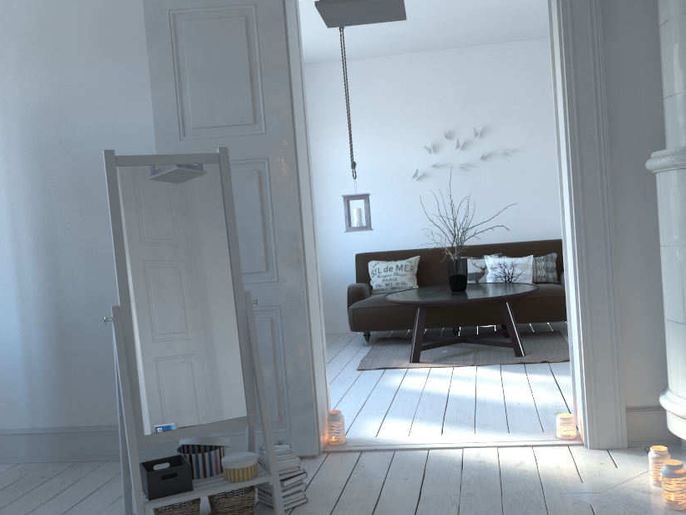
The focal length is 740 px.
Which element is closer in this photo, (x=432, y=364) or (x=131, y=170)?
(x=131, y=170)

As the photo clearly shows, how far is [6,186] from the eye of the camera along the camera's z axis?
3975 mm

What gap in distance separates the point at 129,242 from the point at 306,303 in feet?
3.34

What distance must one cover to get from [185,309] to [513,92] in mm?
5274

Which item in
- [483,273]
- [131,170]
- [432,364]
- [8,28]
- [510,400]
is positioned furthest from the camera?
[483,273]

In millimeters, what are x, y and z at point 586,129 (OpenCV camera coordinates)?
(1118, -589, 3371)

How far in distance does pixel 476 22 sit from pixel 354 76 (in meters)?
1.56

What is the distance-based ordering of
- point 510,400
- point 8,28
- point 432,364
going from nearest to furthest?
point 8,28 < point 510,400 < point 432,364

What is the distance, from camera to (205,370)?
296 centimetres

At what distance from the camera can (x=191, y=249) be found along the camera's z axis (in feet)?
9.77

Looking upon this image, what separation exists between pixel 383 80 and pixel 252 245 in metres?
4.37

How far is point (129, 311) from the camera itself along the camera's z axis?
2.85m

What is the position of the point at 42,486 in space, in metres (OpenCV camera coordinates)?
(-1.44, 1.10, 3.59)

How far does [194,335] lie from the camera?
2951 millimetres

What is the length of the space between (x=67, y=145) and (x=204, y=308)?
150 cm

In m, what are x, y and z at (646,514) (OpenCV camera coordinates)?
(1.11, 0.94, 2.67)

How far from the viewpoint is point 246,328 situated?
9.94 feet

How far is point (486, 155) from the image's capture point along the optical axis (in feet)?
24.2

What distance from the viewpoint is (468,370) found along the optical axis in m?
5.41

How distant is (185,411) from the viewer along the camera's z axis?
291 centimetres

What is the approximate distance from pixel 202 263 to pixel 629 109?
6.73 ft

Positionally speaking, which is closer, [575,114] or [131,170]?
[131,170]

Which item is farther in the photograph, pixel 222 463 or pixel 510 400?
pixel 510 400
